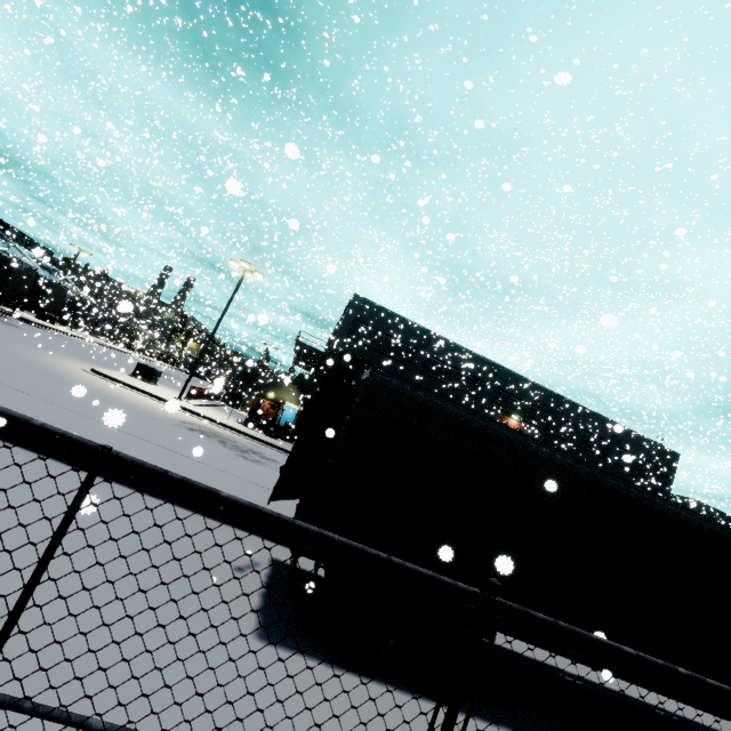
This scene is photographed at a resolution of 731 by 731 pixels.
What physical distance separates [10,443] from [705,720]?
17.2m

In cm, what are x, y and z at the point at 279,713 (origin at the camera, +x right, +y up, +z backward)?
(-90, -364, -383)

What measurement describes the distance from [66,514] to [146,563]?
16.0 ft

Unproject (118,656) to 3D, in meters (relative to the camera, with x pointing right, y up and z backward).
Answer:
(-2.49, -2.92, -3.67)

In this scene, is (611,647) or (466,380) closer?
(611,647)

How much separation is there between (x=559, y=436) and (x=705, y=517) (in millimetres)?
36173

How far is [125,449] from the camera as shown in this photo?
870 centimetres

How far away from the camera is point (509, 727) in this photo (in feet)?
17.4

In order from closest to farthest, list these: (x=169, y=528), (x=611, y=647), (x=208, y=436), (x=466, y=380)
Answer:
1. (x=611, y=647)
2. (x=169, y=528)
3. (x=208, y=436)
4. (x=466, y=380)

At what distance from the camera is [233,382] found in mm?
40219

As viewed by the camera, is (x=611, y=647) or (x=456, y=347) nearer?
(x=611, y=647)

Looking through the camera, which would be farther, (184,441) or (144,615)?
(184,441)

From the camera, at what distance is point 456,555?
541 cm

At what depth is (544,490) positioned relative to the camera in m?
5.77

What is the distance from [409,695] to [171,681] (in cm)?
319

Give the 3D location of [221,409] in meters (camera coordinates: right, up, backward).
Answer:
(-12.49, -3.80, -31.59)

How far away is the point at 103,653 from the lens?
3.63 metres

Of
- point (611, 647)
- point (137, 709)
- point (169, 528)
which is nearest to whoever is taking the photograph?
point (611, 647)

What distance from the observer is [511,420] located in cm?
3788

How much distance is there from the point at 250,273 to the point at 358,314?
12.4 metres

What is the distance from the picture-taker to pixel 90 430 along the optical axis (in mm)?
9039

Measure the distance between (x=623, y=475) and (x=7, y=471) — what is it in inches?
1934

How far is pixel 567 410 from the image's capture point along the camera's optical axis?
3941cm
